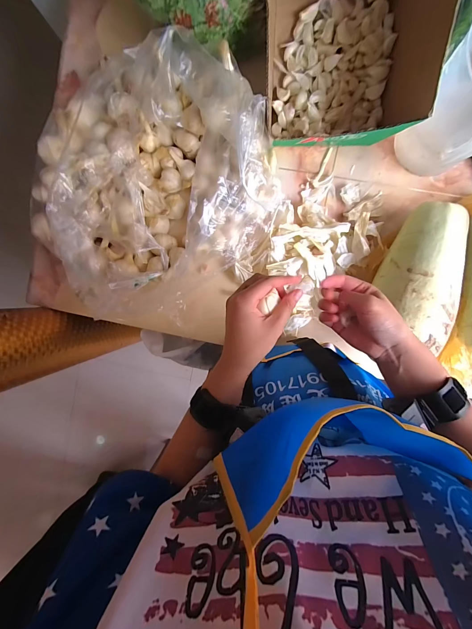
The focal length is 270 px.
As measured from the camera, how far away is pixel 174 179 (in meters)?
0.542

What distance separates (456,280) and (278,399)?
1.166ft

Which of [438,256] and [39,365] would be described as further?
[39,365]

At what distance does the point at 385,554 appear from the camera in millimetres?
171

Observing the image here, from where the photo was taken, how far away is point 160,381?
1948 mm

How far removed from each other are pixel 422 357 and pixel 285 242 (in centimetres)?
32.3

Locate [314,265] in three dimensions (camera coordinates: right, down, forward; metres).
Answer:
(0.151, -0.095, 0.523)

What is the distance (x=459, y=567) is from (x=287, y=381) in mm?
246

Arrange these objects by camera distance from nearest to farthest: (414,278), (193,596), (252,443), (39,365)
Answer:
(193,596), (252,443), (414,278), (39,365)

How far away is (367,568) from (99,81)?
742 millimetres

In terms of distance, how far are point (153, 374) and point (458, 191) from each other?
6.011 ft

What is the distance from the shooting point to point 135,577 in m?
0.181

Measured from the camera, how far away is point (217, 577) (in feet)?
0.567

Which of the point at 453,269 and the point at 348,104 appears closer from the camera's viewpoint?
the point at 453,269

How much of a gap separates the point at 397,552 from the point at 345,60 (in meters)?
0.675

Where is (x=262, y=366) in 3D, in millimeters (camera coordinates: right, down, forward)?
(44, 85, 445)

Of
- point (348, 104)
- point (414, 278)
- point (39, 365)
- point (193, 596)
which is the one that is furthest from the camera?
point (39, 365)

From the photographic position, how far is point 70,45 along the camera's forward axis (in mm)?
577

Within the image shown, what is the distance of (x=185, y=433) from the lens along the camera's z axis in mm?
336

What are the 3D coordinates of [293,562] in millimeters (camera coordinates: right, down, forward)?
(35, 153, 167)

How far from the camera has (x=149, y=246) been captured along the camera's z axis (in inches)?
20.34

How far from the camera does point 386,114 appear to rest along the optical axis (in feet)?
1.617

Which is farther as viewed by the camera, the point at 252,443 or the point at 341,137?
the point at 341,137
